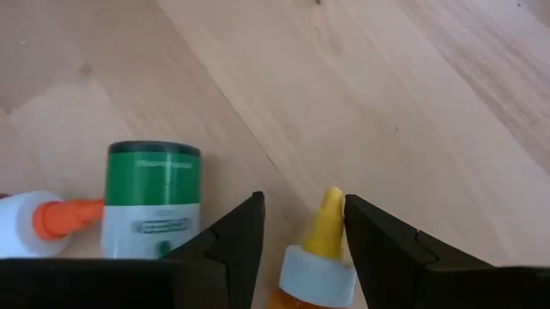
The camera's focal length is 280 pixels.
If the robot's other arm moved the green bottle into line with this gripper, toward which side of the image would it move it? right
For the white cap located at [317, 268] to end up at the green bottle, does it shift right or left? left
For moving the green bottle to the white cap located at [317, 268], state the direction in the image: up or down. down
